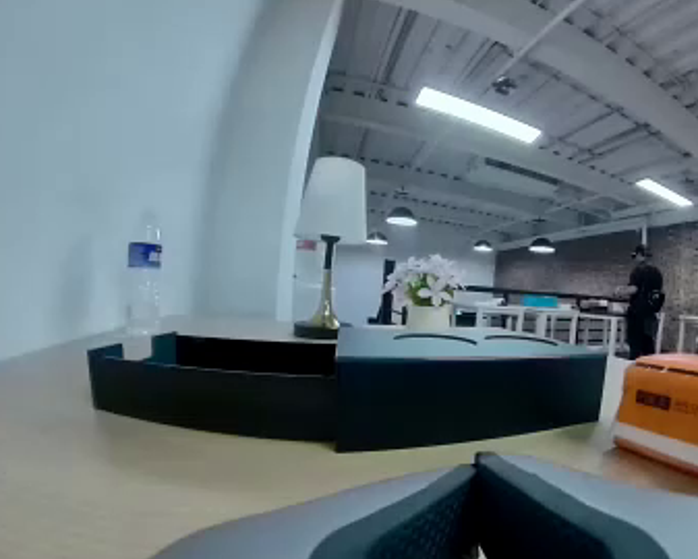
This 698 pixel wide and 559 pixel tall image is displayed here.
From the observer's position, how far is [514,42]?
4.730 ft

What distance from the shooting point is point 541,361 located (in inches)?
7.90

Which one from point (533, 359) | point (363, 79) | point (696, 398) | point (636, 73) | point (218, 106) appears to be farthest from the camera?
point (363, 79)

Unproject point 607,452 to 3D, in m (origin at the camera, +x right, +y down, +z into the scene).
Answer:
(0.174, 0.127, 0.150)

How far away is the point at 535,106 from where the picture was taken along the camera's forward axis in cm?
229.0

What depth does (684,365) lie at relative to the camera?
0.121 m

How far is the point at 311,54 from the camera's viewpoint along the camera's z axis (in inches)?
45.22

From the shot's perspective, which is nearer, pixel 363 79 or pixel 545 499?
pixel 545 499

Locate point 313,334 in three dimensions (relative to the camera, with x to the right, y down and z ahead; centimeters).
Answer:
(-7.2, 10.8, 64.3)

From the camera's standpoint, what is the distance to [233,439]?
217 millimetres

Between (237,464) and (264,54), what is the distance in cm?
136.0

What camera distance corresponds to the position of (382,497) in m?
0.077

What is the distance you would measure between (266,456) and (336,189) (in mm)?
532

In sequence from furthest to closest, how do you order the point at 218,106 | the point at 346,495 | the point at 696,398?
1. the point at 218,106
2. the point at 696,398
3. the point at 346,495

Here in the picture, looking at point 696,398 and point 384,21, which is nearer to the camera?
point 696,398

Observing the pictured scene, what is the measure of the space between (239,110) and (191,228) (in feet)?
1.549

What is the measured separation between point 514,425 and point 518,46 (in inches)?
84.28

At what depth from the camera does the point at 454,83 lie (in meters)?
2.377

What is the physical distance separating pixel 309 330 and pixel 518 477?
596 mm

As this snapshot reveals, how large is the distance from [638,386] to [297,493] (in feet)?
0.769

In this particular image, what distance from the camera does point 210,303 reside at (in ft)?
3.605

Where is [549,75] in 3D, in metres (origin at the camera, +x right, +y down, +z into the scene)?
(1.404, -1.667, 1.869)

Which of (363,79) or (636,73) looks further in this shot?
(363,79)
